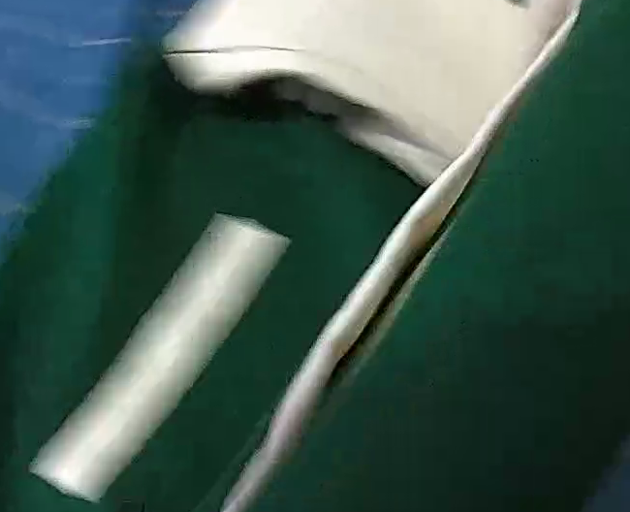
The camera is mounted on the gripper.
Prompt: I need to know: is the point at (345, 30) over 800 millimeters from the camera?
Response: no

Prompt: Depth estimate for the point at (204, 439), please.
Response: about 258 millimeters

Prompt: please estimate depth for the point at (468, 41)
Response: about 370 millimeters

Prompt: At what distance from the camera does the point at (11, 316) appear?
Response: about 265 millimeters

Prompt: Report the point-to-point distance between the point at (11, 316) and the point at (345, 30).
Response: about 251 millimeters

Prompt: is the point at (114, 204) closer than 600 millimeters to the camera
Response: yes

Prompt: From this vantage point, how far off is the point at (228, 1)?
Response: about 361 millimeters

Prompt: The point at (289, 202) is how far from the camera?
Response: about 321 millimeters

